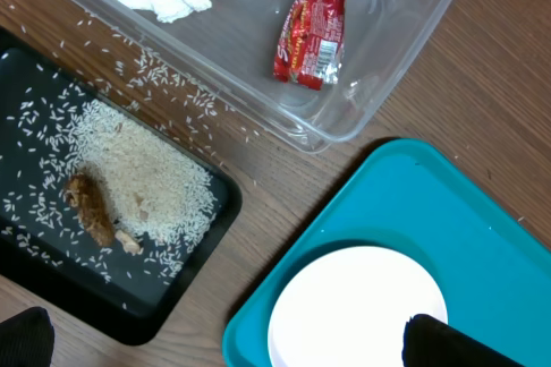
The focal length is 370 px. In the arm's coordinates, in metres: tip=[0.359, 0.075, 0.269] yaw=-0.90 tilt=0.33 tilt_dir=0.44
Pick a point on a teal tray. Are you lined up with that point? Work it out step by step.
Teal tray: pixel (408, 207)
Spot straight below the gripper: (209, 196)
Gap right in the image ≈ 0.206 m
Gap up in the image ≈ -0.011 m
Image right, in the arm's axes = (cos(yaw), sin(yaw)) = (cos(-0.90), sin(-0.90)) = (0.622, -0.783)
Image up, in the arm's axes = (-sin(yaw), cos(yaw)) = (0.783, 0.622)
Move = gap right · image right + gap up · image up = 0.206 · (0.622, -0.783) + (-0.011) · (0.783, 0.622) = (0.120, -0.168) m
Goal = tip + move = (0.359, 0.075) + (0.120, -0.168) = (0.479, -0.093) m
Distance to move = √(0.120² + (-0.168)²) = 0.206 m
Lined up (within 0.02 m)? 0.206 ≥ 0.02, so no
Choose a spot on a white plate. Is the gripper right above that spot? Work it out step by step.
White plate: pixel (348, 303)
Spot straight below the gripper: (209, 196)
Gap right in the image ≈ 0.147 m
Gap up in the image ≈ -0.113 m
Image right, in the arm's axes = (cos(yaw), sin(yaw)) = (cos(-0.90), sin(-0.90)) = (0.622, -0.783)
Image up, in the arm's axes = (-sin(yaw), cos(yaw)) = (0.783, 0.622)
Move = gap right · image right + gap up · image up = 0.147 · (0.622, -0.783) + (-0.113) · (0.783, 0.622) = (0.003, -0.185) m
Goal = tip + move = (0.359, 0.075) + (0.003, -0.185) = (0.362, -0.110) m
Distance to move = √(0.003² + (-0.185)²) = 0.185 m
Lined up (within 0.02 m)? 0.185 ≥ 0.02, so no
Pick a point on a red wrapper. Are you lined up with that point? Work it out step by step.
Red wrapper: pixel (311, 40)
Spot straight below the gripper: (209, 196)
Gap right in the image ≈ 0.088 m
Gap up in the image ≈ 0.142 m
Image right, in the arm's axes = (cos(yaw), sin(yaw)) = (cos(-0.90), sin(-0.90)) = (0.622, -0.783)
Image up, in the arm's axes = (-sin(yaw), cos(yaw)) = (0.783, 0.622)
Move = gap right · image right + gap up · image up = 0.088 · (0.622, -0.783) + 0.142 · (0.783, 0.622) = (0.166, 0.019) m
Goal = tip + move = (0.359, 0.075) + (0.166, 0.019) = (0.525, 0.094) m
Distance to move = √(0.166² + 0.019²) = 0.167 m
Lined up (within 0.02 m)? 0.167 ≥ 0.02, so no
